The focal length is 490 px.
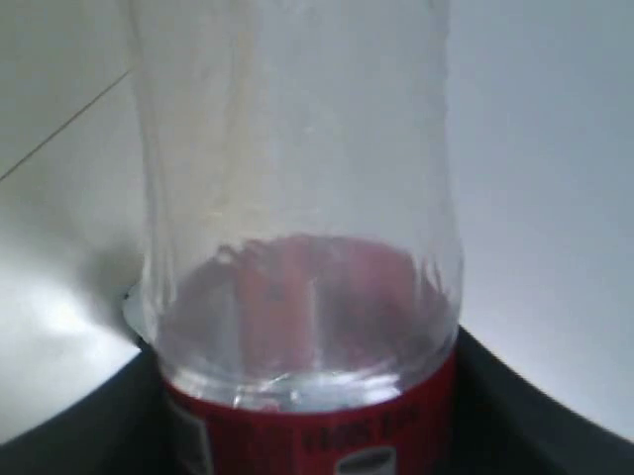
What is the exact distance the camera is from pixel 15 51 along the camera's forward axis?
404 millimetres

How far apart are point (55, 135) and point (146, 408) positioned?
0.437 meters

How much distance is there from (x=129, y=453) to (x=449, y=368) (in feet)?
0.228

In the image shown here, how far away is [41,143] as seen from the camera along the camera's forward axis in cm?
46.6

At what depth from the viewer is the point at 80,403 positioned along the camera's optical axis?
79 millimetres

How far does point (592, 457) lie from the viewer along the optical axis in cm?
6.9

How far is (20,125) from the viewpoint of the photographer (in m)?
0.440

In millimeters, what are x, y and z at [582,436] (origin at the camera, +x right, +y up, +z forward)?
(39, -32, 72)

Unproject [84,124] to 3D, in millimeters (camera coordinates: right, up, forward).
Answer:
(-230, 93, 489)

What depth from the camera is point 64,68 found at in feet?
1.484

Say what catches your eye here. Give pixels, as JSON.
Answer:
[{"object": "larger bottle", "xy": [296, 198]}]

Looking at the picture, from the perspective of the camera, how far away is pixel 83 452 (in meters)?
0.080

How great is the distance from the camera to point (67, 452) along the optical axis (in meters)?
0.074

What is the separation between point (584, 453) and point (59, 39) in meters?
0.486

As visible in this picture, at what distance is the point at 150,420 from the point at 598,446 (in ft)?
0.287
